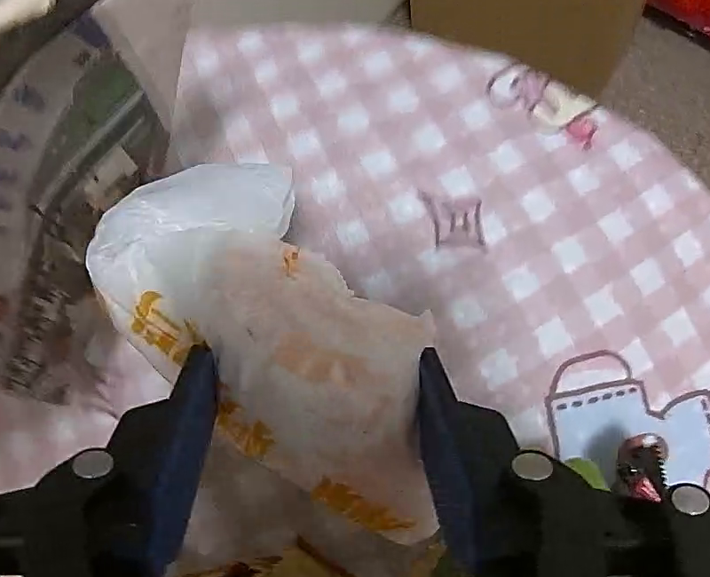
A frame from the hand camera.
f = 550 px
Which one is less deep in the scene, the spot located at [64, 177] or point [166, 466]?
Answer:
Point [166, 466]
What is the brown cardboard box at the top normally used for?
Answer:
storing or shipping things
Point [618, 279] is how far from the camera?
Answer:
0.197 metres
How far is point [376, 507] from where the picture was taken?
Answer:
0.115 metres
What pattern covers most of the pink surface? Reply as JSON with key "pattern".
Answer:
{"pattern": "checkered"}
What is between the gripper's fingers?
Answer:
a crumpled white wrapper or bag
